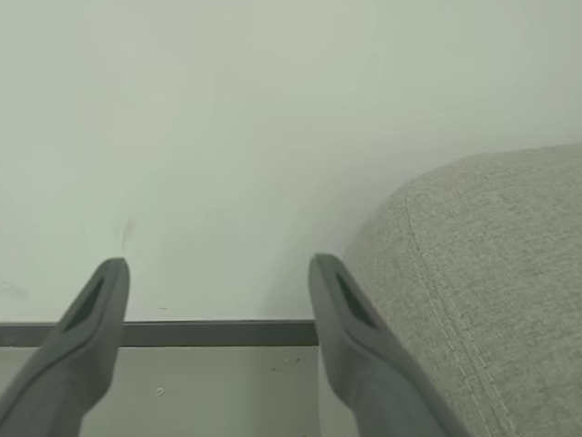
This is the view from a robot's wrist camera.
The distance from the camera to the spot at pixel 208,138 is 0.407 metres.
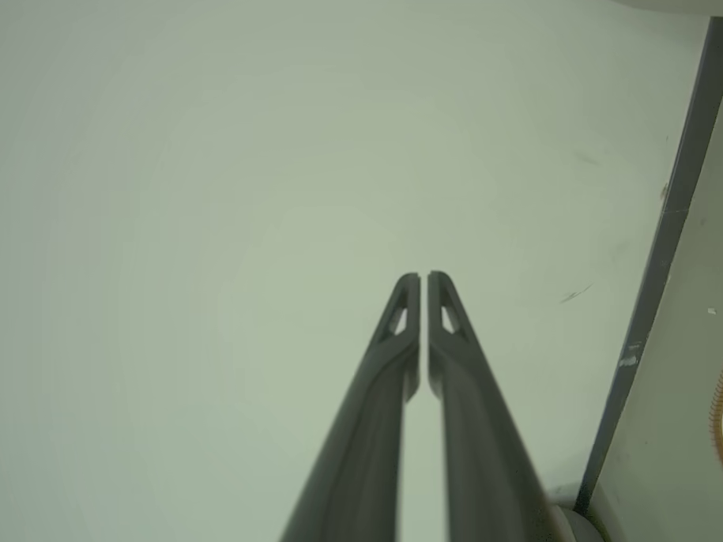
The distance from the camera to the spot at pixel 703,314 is 0.554 metres.
